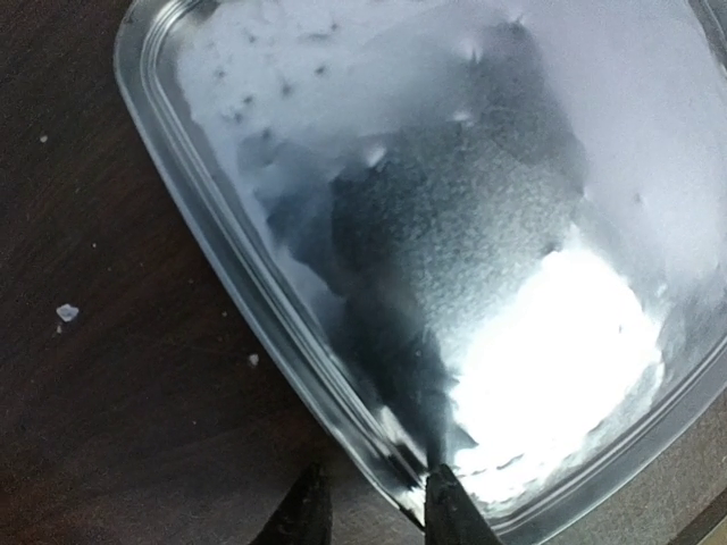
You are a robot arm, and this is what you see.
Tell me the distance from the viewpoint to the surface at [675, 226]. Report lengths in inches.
Approximately 3.7 in
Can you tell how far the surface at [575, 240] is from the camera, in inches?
Approximately 3.6 in
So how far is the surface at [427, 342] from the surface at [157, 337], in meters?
Approximately 0.067 m
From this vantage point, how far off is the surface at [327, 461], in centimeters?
Approximately 9.3 cm
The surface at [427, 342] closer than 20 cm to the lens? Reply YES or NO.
YES
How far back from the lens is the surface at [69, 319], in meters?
Approximately 0.080 m
